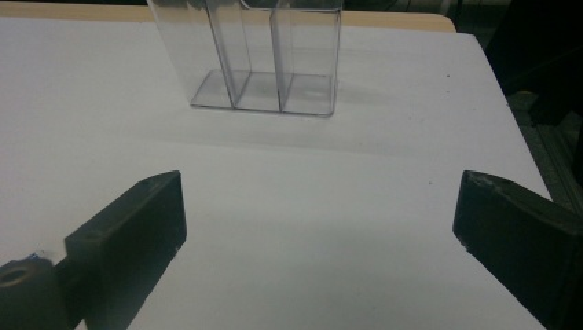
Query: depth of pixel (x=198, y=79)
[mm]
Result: 242mm from the camera.
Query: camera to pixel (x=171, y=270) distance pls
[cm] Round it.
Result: 17cm from the camera.
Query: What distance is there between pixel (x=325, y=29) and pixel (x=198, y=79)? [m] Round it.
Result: The distance is about 0.11m.
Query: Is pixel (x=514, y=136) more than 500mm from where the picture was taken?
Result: No.
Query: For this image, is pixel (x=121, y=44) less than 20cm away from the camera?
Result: No.
